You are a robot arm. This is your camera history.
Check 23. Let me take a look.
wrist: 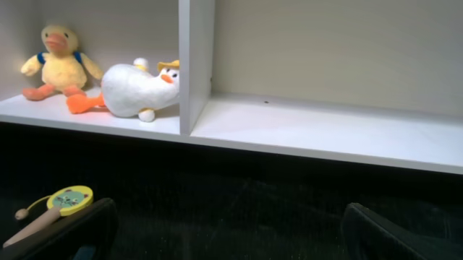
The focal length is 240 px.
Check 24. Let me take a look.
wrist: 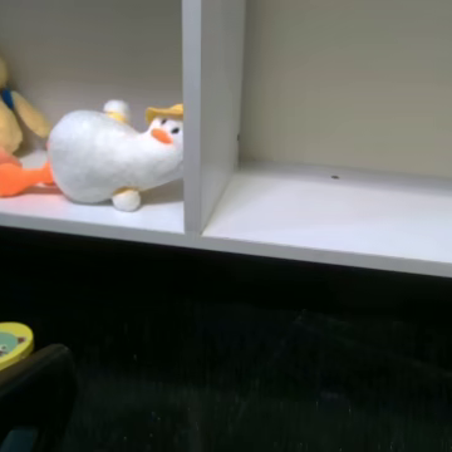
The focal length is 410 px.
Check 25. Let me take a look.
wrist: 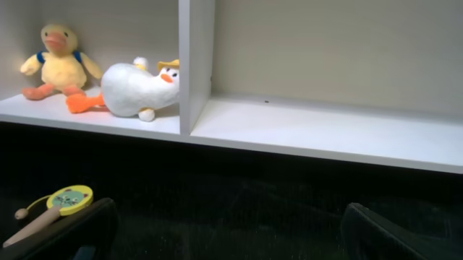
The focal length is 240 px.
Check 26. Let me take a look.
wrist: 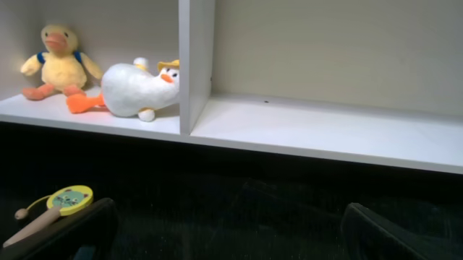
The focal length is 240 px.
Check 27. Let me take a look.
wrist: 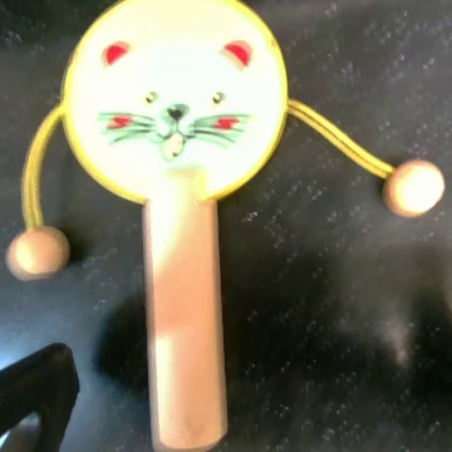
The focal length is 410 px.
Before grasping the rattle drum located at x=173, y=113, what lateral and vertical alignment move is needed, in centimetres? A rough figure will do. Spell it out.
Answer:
left two centimetres, up six centimetres
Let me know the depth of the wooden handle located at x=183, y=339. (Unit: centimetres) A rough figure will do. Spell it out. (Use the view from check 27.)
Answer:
eight centimetres
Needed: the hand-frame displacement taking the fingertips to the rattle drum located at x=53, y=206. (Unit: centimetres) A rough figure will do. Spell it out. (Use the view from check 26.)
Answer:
left twenty-one centimetres, down fourteen centimetres, forward thirteen centimetres
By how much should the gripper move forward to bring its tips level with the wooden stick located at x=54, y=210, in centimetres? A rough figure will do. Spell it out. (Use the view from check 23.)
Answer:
twelve centimetres
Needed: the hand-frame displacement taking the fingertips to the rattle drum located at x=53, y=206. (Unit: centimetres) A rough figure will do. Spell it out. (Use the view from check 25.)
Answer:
left twenty-one centimetres, down fourteen centimetres, forward thirteen centimetres
